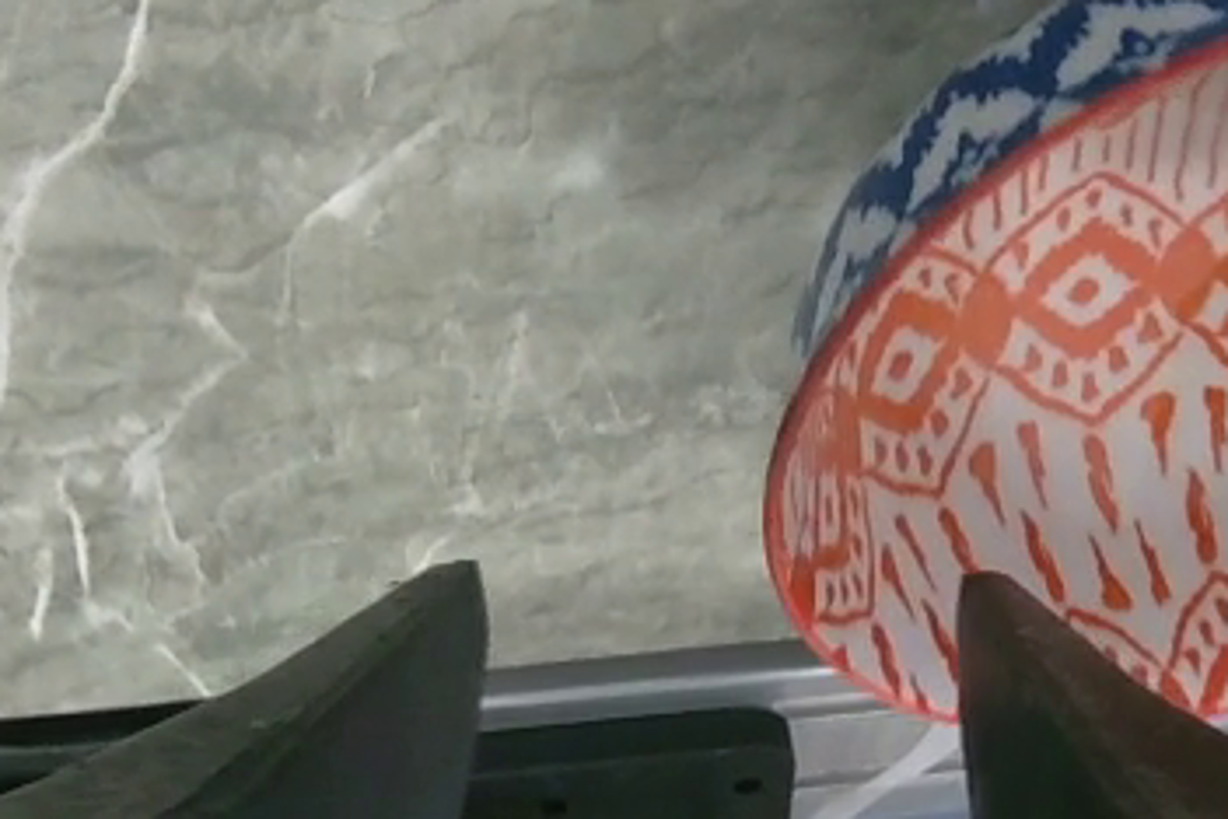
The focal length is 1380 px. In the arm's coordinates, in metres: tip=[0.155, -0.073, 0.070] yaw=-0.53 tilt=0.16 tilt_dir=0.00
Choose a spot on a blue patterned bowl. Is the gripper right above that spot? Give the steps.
Blue patterned bowl: at (1135, 22)
Spot straight below the gripper: (663, 235)
Gap right in the picture ≈ 0.044 m
Gap up in the picture ≈ 0.054 m
Picture right, in the arm's axes = (cos(yaw), sin(yaw)) = (cos(-0.53), sin(-0.53)) = (0.863, -0.506)
Picture up, in the arm's axes = (-sin(yaw), cos(yaw)) = (0.506, 0.863)
Move = gap right × picture right + gap up × picture up = 0.044 × (0.863, -0.506) + 0.054 × (0.506, 0.863) = (0.065, 0.024) m
Goal = tip + move = (0.155, -0.073) + (0.065, 0.024) = (0.220, -0.049) m
Length of the move = √(0.065² + 0.024²) = 0.069 m
Lined up (within 0.02 m)? 0.069 ≥ 0.02, so no
